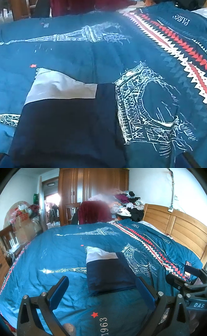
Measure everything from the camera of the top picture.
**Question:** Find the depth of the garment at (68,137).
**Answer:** 416 millimetres

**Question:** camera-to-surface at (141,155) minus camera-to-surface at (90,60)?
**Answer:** -333 millimetres

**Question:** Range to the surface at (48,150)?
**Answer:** 388 millimetres

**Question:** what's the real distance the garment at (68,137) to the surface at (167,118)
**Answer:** 254 millimetres

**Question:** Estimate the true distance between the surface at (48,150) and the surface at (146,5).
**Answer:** 1432 millimetres

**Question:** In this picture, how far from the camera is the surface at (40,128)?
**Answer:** 427 millimetres

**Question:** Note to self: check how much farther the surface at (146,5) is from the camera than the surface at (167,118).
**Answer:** 1005 millimetres

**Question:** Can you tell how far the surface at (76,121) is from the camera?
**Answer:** 449 millimetres

